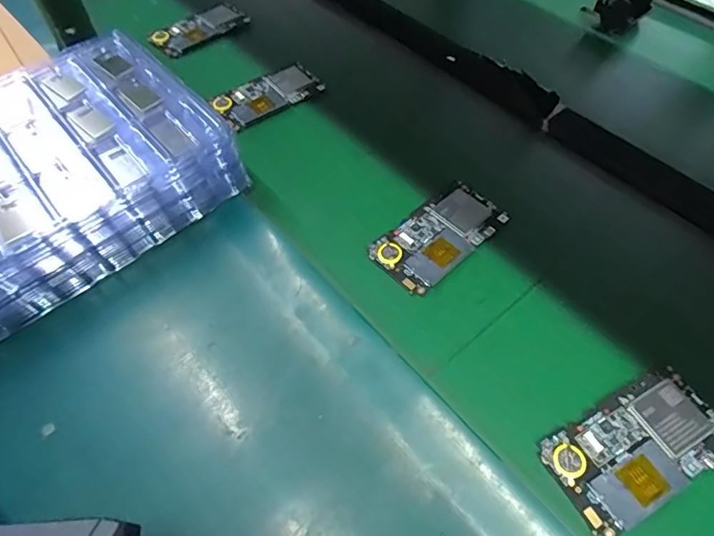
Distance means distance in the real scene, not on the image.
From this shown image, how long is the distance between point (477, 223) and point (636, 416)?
193mm

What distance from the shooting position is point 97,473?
315 mm

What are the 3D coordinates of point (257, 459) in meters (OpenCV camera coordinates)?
(-0.067, 0.128, 0.319)

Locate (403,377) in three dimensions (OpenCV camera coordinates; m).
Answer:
(0.033, 0.078, 0.337)

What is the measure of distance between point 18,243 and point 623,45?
0.70 metres

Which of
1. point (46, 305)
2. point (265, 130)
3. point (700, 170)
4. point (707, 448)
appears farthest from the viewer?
point (700, 170)

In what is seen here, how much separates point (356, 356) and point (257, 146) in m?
0.26

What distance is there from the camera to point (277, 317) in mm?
374

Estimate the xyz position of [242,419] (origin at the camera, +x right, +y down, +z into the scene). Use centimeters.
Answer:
(-8.0, 10.6, 33.3)

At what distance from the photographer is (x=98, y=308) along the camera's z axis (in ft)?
1.32

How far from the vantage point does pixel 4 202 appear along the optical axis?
365 millimetres

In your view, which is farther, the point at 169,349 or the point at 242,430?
the point at 169,349

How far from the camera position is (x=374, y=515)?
29.9 centimetres

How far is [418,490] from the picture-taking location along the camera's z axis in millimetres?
303

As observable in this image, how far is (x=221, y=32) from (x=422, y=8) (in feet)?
1.69

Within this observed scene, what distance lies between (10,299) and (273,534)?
25.4 centimetres

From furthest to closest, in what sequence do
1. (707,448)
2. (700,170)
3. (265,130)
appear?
1. (700,170)
2. (265,130)
3. (707,448)

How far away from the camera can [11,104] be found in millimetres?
449

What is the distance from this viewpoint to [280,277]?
393 millimetres

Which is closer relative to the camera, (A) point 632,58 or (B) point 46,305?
(B) point 46,305

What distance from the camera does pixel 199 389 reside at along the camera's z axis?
346mm

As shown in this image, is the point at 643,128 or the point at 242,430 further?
the point at 643,128
